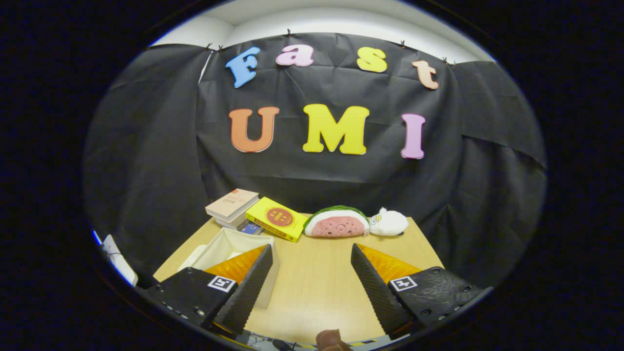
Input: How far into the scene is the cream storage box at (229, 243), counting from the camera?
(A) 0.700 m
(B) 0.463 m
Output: (B)
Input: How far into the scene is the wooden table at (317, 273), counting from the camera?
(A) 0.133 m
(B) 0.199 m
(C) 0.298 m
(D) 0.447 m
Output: (D)
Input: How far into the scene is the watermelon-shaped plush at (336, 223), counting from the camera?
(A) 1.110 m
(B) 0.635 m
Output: (B)
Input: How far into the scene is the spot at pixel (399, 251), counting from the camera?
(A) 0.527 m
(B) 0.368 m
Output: (A)
